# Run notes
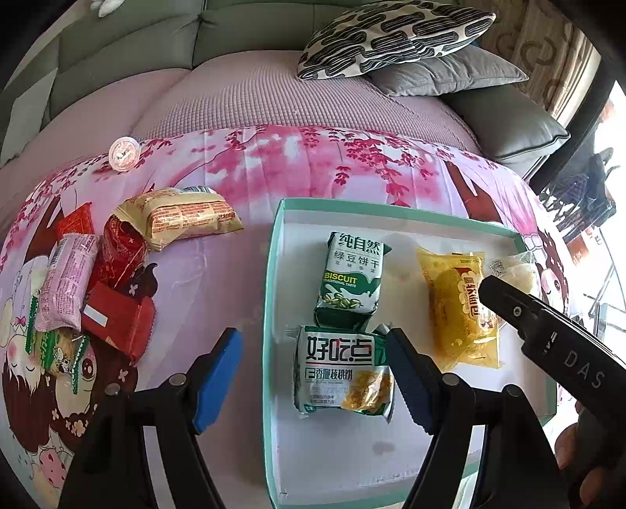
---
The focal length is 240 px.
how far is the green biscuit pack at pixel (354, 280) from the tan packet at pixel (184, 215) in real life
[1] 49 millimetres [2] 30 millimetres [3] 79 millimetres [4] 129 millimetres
[4]
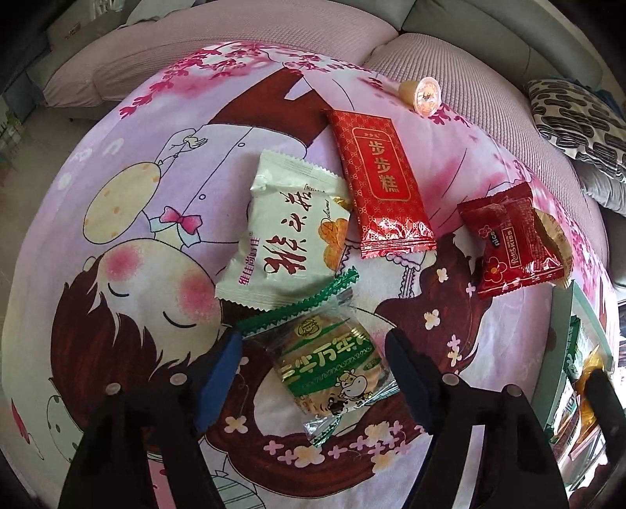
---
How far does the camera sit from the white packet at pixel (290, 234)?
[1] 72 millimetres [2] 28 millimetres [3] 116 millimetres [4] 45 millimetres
[3]
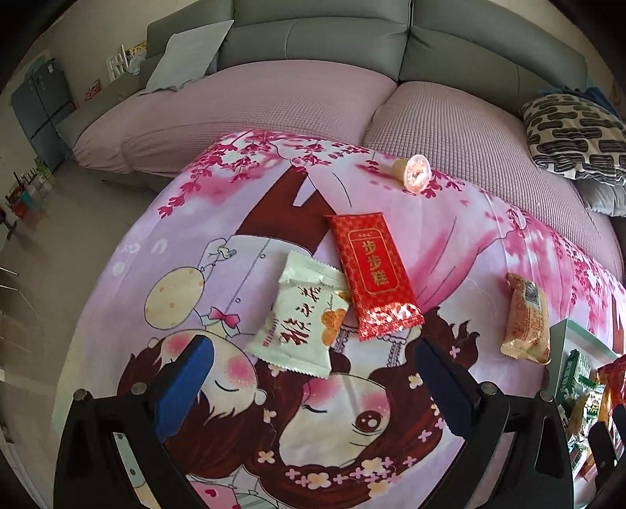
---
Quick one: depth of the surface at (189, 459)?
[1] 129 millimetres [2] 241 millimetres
[1]
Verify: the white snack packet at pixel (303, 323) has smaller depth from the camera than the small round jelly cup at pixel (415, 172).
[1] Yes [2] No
[1]
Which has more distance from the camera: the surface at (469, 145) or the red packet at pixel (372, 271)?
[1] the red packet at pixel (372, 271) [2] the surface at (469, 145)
[2]
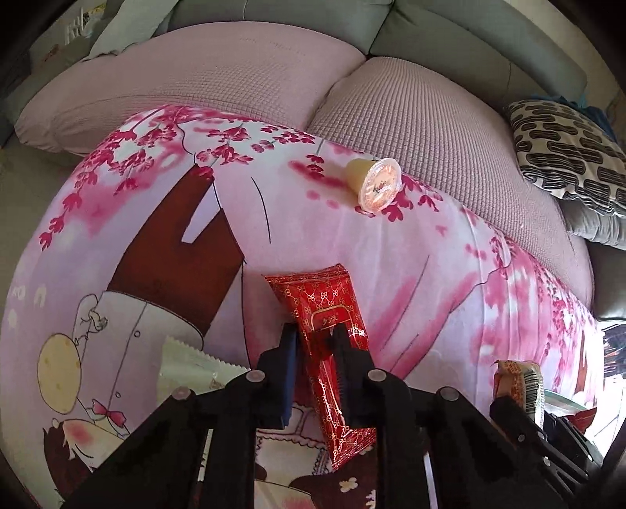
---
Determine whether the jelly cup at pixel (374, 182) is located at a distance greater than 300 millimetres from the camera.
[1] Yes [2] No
[2]
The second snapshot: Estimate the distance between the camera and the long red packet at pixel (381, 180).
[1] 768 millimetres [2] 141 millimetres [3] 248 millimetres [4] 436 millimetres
[2]
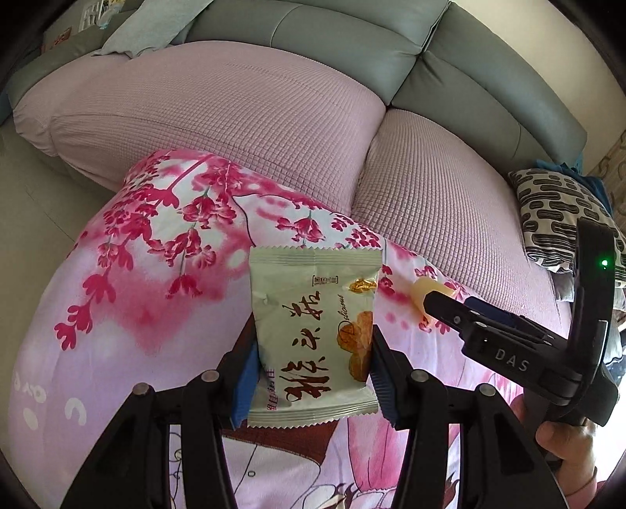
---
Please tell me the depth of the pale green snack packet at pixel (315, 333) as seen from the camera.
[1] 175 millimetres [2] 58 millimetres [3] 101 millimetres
[3]
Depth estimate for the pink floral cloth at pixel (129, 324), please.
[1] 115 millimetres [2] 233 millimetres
[1]
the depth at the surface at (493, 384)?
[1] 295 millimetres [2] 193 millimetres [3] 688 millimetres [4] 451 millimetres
[2]
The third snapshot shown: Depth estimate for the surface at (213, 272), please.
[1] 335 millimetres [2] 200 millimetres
[2]
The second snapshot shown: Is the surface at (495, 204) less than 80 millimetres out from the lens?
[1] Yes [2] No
[2]
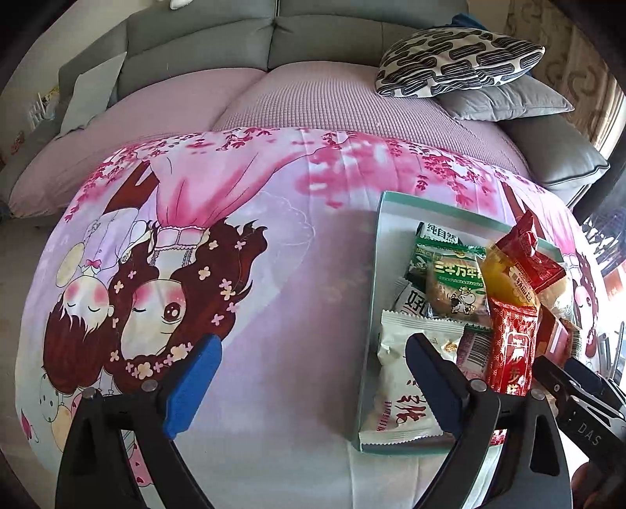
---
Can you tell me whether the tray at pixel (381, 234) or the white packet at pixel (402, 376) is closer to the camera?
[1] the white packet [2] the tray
[1]
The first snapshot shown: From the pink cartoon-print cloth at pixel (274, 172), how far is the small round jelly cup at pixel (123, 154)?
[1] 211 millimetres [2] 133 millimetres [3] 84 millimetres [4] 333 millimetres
[1]
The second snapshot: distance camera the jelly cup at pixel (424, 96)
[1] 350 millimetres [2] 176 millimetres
[2]
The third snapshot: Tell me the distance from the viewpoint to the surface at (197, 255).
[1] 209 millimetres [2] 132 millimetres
[1]
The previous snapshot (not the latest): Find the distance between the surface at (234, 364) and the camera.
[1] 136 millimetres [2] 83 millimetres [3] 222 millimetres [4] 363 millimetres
[2]
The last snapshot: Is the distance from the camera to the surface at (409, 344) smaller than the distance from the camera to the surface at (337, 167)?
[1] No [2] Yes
[2]
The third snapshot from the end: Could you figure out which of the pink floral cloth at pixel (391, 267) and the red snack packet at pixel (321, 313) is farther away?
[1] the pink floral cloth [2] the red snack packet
[1]
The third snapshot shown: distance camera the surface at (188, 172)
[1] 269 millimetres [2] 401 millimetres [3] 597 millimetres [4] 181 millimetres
[1]
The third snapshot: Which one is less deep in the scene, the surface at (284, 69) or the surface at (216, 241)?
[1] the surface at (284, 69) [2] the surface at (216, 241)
[2]
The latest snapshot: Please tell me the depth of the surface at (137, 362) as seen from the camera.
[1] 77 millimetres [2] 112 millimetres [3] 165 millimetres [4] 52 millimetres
[3]
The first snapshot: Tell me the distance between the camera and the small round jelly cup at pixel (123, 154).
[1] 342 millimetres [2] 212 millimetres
[2]
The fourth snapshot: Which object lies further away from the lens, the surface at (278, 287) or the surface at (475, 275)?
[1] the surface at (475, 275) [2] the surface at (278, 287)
[1]
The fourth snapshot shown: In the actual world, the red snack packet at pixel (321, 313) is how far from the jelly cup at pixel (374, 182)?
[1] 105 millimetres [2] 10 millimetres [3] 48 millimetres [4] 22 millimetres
[1]
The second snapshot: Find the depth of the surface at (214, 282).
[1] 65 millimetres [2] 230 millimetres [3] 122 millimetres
[3]
